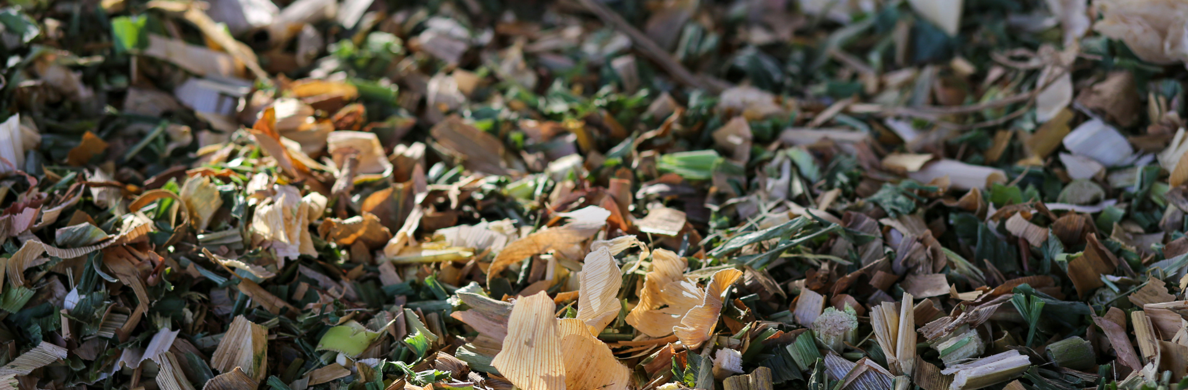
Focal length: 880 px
the corn husk fragment at (554,239) long side (millimetres)	55
the orange-brown leaf fragment at (658,298) distance to camera (millimetres)	333
the brown dried leaf at (599,290) → the orange-brown leaf fragment at (658,298) length (millimetres)	25
